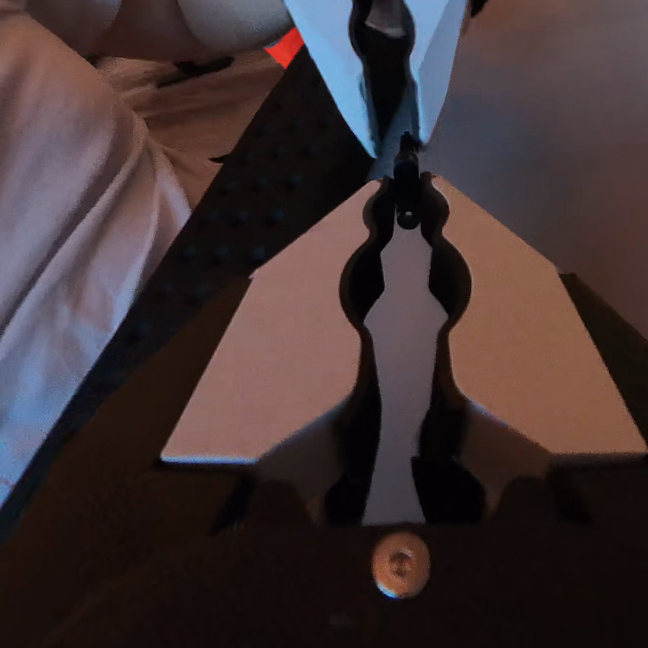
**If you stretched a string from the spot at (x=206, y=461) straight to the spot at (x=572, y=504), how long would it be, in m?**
0.047 meters

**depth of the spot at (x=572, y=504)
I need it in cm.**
6.2 centimeters

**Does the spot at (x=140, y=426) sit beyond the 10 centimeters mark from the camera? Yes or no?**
no

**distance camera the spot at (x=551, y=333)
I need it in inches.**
3.1 inches

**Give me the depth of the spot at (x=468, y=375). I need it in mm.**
75 millimeters

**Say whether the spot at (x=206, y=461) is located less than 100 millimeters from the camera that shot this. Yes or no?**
yes

